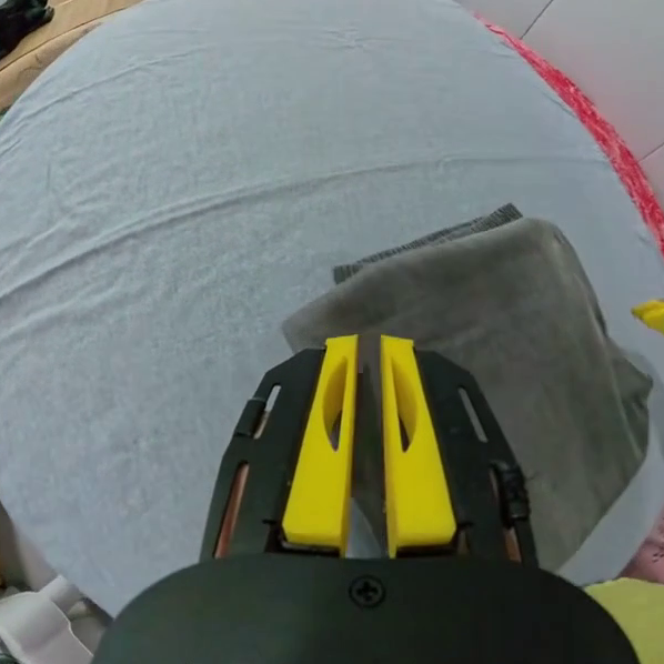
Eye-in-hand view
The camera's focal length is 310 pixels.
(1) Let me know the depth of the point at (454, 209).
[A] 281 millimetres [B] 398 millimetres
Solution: A
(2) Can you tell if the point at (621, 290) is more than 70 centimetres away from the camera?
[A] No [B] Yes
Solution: A
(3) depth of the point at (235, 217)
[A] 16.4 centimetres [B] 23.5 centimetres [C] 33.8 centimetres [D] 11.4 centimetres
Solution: B
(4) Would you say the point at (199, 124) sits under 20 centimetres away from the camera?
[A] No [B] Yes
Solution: A
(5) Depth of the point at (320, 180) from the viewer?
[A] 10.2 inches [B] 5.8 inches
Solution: A
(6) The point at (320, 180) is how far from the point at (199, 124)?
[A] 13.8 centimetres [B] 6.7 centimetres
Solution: A
